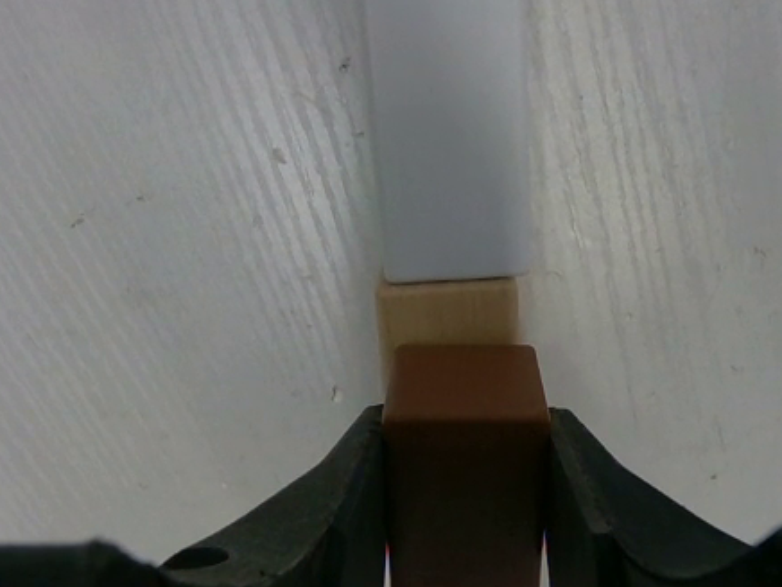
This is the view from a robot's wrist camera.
Query: Regarding the picture, is the brown block seen at (465, 498) down or up from the pale wood block seen at (449, 309)?
Result: down
Query: Straight-line check: does the white block seen at (447, 122) lie within 30 millimeters of the fingertips? (Y/N)
Result: N
